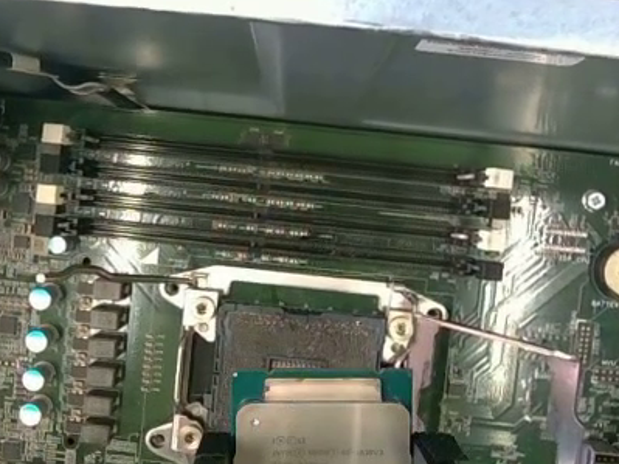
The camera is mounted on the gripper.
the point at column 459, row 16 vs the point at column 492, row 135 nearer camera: the point at column 459, row 16
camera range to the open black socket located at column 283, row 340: 22 cm
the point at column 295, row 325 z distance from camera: 22 cm
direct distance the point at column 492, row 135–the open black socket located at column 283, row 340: 10 cm
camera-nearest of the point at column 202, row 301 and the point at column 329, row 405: the point at column 329, row 405
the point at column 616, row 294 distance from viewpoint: 22 cm
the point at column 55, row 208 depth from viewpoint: 21 cm
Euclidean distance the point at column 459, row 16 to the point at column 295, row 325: 16 cm
